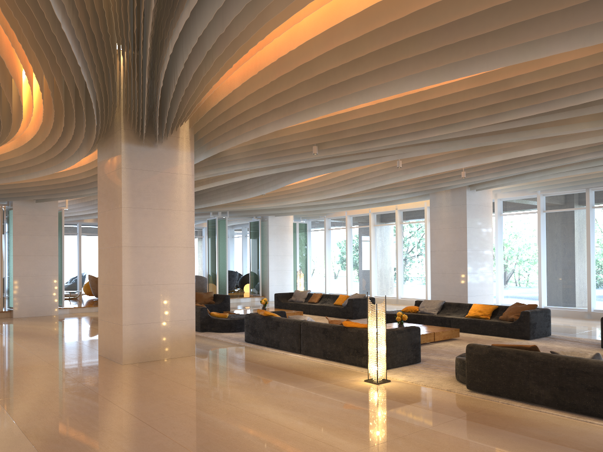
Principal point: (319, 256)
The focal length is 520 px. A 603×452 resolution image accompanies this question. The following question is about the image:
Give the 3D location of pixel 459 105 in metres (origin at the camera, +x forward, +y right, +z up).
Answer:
(7.27, 1.95, 2.10)

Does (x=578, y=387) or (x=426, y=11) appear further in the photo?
(x=578, y=387)

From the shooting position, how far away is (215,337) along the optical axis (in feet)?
36.4

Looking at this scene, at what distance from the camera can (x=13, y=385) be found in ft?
22.8

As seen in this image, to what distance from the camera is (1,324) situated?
46.0 ft

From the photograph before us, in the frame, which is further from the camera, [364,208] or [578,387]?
[364,208]

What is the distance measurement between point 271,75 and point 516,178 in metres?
8.11

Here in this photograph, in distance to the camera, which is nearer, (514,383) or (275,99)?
(514,383)

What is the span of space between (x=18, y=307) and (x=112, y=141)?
971cm

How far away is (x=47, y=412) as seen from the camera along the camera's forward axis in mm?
5655

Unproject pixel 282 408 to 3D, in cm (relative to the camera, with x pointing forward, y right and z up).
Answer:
(571, -41, -167)

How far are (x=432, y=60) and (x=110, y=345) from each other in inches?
264

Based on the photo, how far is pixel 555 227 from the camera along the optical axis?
14952 mm

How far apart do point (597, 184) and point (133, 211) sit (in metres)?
11.5

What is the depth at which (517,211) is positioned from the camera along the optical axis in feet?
52.0

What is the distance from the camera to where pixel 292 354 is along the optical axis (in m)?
9.02

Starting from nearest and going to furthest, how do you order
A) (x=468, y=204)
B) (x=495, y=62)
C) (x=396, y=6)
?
1. (x=396, y=6)
2. (x=495, y=62)
3. (x=468, y=204)

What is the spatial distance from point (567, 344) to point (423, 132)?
496cm

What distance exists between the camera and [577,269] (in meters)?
14.5

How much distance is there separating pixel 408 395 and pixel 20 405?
4453mm

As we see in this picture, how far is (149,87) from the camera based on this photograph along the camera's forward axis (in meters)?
7.18

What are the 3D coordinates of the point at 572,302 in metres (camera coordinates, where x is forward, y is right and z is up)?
(14.58, 7.05, -1.29)

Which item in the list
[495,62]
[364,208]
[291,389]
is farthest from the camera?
[364,208]
